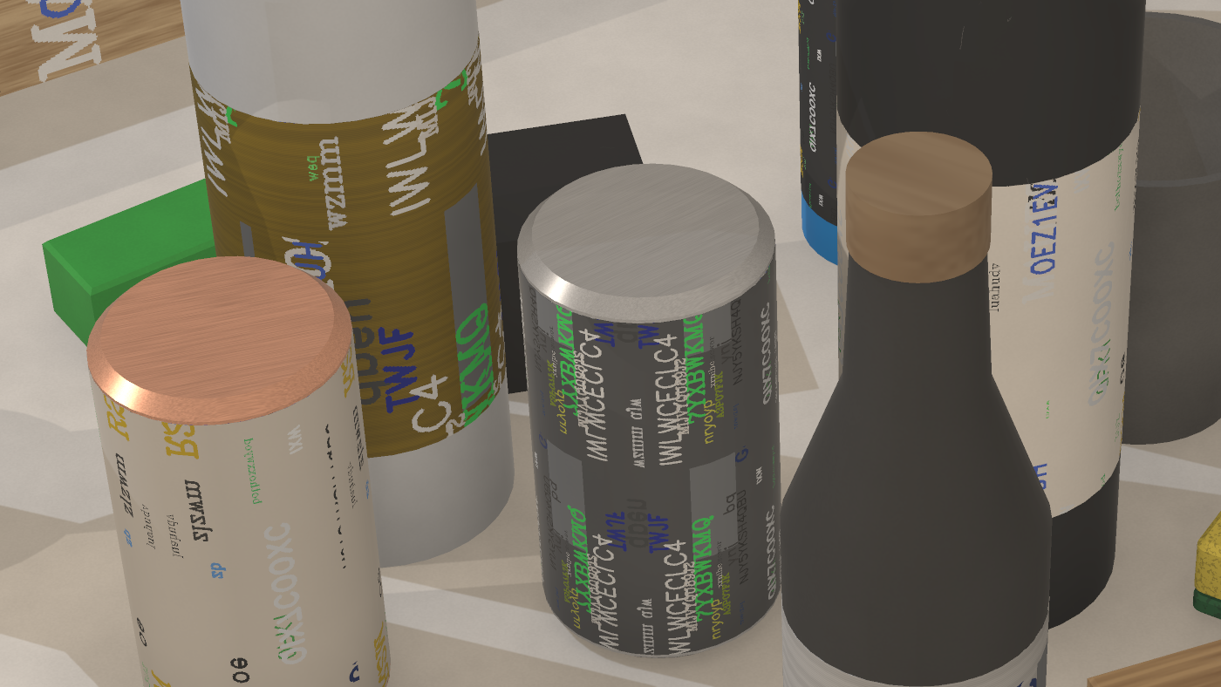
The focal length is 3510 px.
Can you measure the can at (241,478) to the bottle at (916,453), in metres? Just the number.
0.194
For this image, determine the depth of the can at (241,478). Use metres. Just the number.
0.858
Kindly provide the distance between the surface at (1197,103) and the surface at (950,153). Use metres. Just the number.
0.303
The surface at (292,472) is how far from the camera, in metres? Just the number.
0.863
